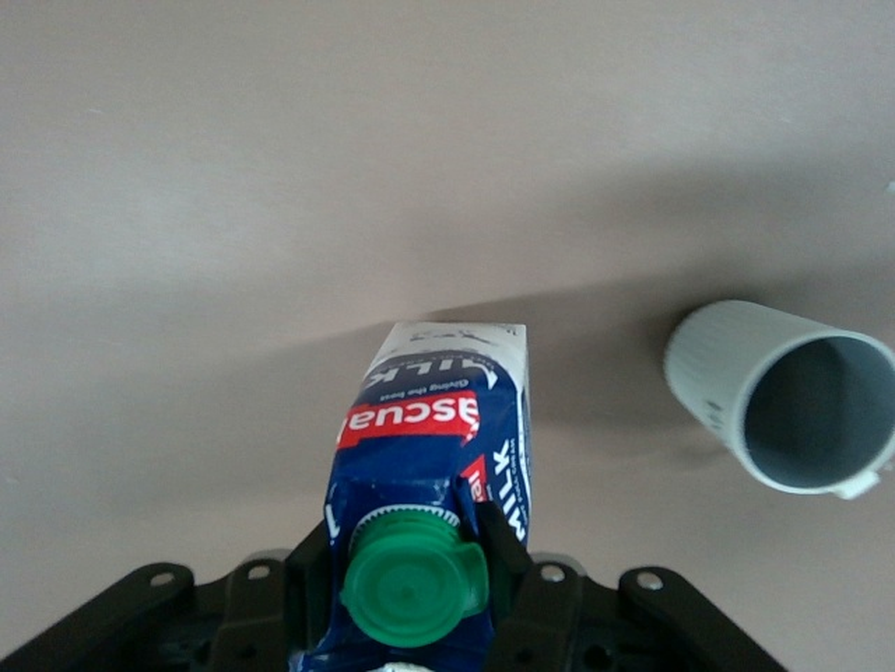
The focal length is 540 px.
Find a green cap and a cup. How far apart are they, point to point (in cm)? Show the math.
Green cap: pixel (414, 580), depth ≈ 12.8 cm
Cup: pixel (793, 391), depth ≈ 32.7 cm
Offset across the image ≈ 21.8 cm
Depth offset = 32.7 - 12.8 = 19.9 cm
Distance = sqrt(offset across the image^2 + depth offset^2) = sqrt(21.8^2 + 19.9^2) = 29.5 cm
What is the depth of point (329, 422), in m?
0.362
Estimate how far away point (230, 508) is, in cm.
38.0
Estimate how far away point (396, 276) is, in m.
0.337
